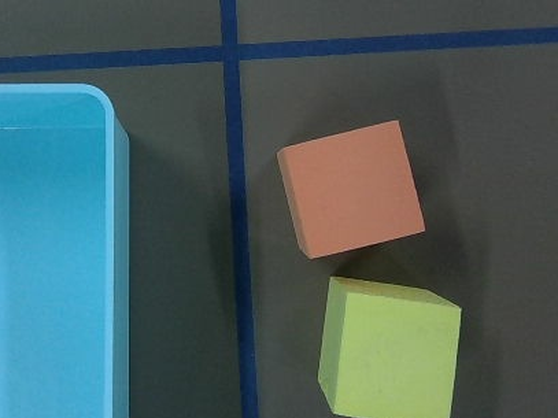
**Question:** Could you tell me the width of the orange cube?
[a] 9.6 cm
[b] 6.6 cm
**Answer:** b

**Question:** The turquoise box at (114, 263) and the orange cube at (353, 188): distance?
[a] 12.9 cm
[b] 5.9 cm
[c] 2.7 cm
**Answer:** a

